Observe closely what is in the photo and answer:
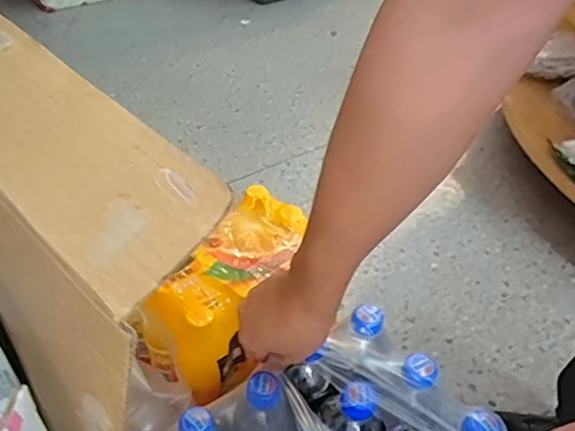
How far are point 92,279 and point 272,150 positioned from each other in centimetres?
100.5

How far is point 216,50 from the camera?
1.483m

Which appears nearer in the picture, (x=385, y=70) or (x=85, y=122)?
(x=85, y=122)

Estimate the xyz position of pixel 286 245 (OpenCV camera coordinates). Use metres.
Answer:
(-0.003, 0.035, 0.652)

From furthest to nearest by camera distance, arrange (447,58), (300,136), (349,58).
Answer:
(349,58), (300,136), (447,58)

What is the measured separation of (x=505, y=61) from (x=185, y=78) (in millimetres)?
1127

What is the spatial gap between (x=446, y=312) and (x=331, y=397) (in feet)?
1.375

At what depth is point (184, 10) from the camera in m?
1.639

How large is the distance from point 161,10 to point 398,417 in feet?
4.798

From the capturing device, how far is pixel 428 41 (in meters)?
0.307

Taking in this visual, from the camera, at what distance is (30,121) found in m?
0.223

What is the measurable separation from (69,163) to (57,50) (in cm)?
137.3

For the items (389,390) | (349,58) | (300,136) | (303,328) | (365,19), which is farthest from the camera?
(365,19)

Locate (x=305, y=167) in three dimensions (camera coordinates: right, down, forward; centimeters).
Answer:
(3.2, -9.7, 113.1)

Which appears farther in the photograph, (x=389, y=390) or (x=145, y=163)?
(x=389, y=390)

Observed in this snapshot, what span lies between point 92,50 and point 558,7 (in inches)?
51.66

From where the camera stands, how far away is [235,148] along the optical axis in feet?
3.803

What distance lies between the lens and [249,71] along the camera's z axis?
139.4 centimetres

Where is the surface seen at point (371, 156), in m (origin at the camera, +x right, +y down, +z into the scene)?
(0.050, -0.036, 0.348)

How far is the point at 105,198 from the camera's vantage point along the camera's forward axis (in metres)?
0.194

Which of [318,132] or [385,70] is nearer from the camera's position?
[385,70]

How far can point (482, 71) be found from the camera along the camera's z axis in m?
0.310

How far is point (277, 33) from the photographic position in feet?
5.189
